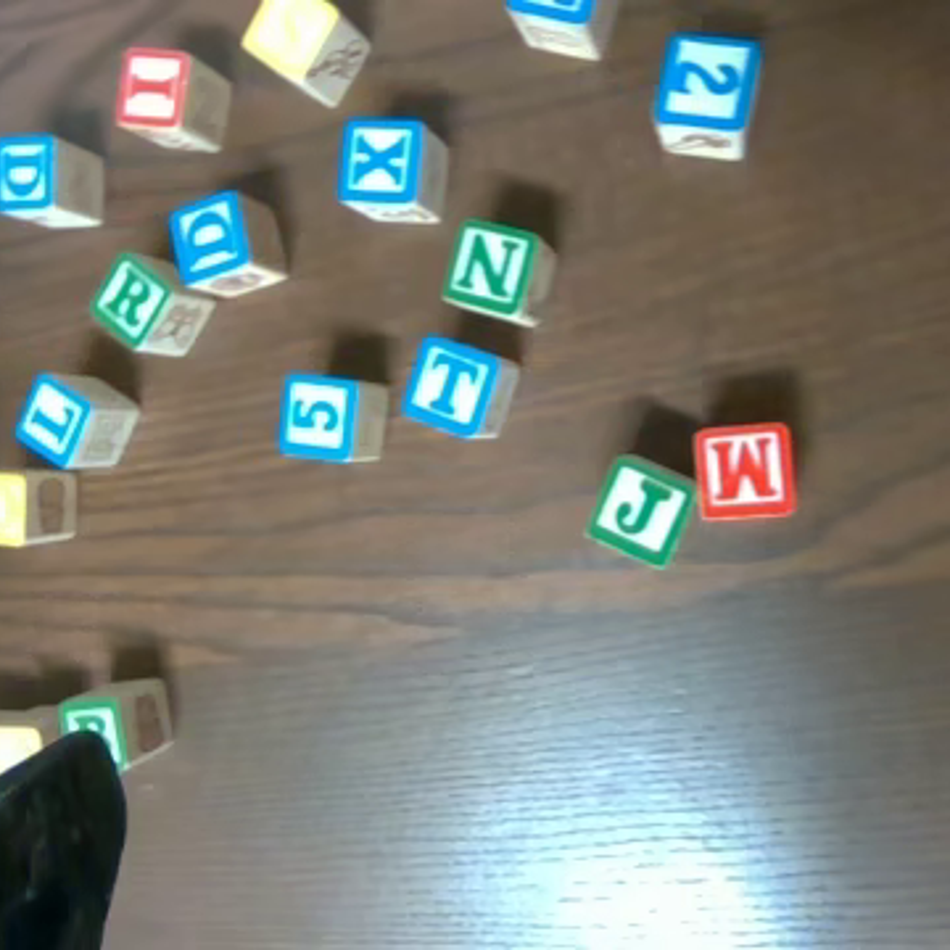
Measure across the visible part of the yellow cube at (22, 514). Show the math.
Physical size: about 3.0 cm
Edges: (22, 473), (22, 544)
Size in pixels = 544 - 473 = 71 px
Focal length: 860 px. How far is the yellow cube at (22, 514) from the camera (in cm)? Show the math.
Distance from the camera = focal length * physical size / size in pixels = 860 * 3.0 / 71 = 36.3 cm
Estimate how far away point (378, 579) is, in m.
0.35
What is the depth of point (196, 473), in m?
0.37
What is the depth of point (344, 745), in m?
0.36
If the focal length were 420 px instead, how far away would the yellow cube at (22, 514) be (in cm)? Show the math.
Distance from the camera = focal length * physical size / size in pixels = 420 * 3.0 / 71 = 17.7 cm
